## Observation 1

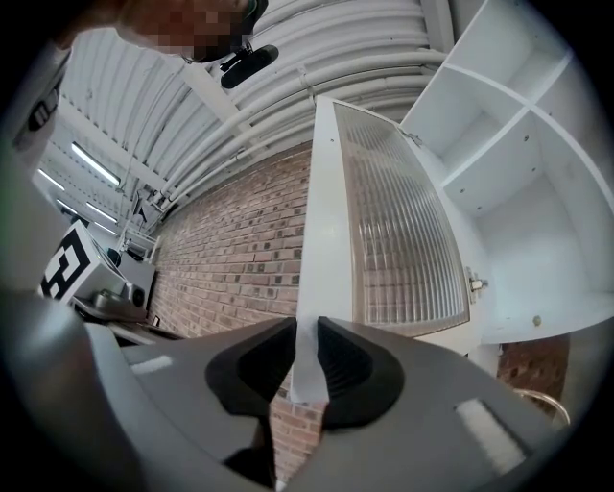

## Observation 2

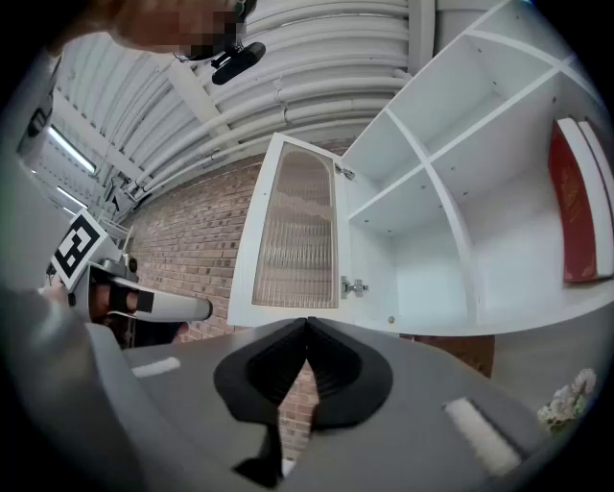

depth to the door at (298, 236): 0.368 m
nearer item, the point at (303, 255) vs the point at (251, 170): the point at (303, 255)
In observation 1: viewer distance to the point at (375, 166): 0.202 m
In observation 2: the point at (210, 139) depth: 1.253 m
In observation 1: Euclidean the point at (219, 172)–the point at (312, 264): 1.794 m
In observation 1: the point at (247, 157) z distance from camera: 1.260 m
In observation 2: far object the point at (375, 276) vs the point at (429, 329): the point at (375, 276)
